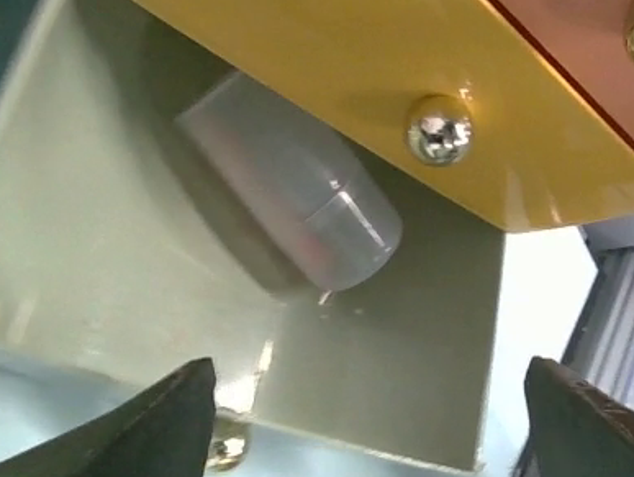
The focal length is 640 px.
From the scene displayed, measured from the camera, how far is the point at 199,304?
0.955 feet

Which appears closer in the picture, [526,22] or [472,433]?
[526,22]

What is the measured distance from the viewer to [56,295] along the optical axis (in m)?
0.25

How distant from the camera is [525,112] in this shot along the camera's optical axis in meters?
0.20

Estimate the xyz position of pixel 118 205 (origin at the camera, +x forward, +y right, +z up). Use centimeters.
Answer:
(27.0, -8.0, 1.3)

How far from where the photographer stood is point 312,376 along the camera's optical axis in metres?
0.32

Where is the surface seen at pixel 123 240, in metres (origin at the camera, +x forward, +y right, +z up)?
(0.271, -0.079, -0.001)

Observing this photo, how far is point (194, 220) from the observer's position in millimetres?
291

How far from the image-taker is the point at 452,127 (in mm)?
196

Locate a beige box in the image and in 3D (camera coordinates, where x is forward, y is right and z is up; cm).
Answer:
[95,210], at (26.4, -8.7, 1.1)

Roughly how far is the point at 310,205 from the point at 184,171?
6.3cm

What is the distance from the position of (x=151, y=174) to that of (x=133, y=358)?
3.03 inches

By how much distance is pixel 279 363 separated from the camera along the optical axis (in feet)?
1.02

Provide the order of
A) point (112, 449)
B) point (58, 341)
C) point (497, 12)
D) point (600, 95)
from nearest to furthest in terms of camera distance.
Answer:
point (112, 449)
point (497, 12)
point (600, 95)
point (58, 341)

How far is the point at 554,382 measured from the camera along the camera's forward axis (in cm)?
11.8

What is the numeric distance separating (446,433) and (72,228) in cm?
17.4

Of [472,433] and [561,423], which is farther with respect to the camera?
[472,433]

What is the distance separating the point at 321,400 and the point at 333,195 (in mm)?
111
